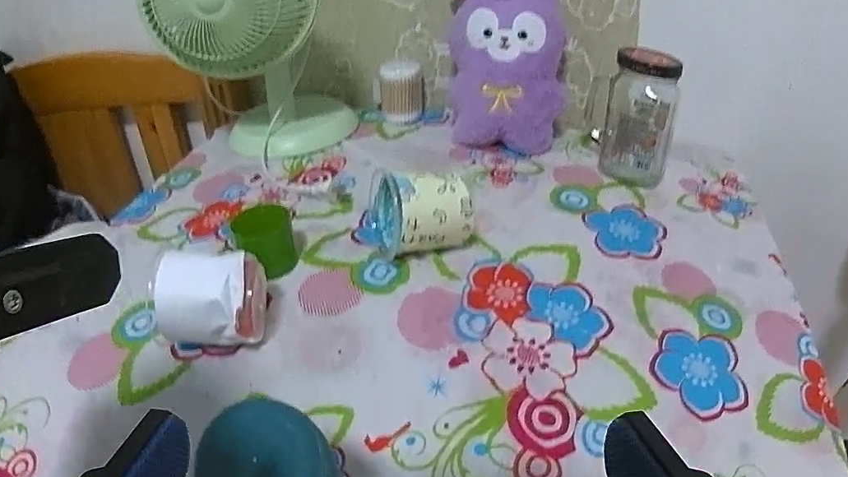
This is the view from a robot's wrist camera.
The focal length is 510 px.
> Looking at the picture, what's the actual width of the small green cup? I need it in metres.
0.046 m
